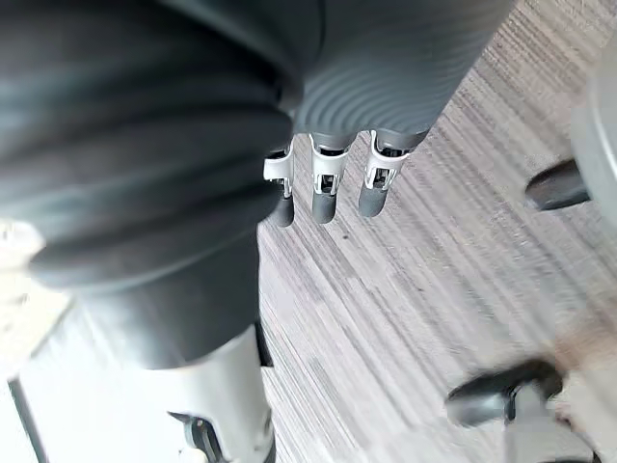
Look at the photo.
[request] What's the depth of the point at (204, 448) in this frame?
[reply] 67 millimetres
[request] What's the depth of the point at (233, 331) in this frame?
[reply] 65 millimetres
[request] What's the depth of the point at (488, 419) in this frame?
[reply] 532 millimetres
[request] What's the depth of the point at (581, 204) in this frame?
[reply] 462 millimetres
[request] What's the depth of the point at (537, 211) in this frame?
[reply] 489 millimetres
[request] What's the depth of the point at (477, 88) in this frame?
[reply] 509 millimetres
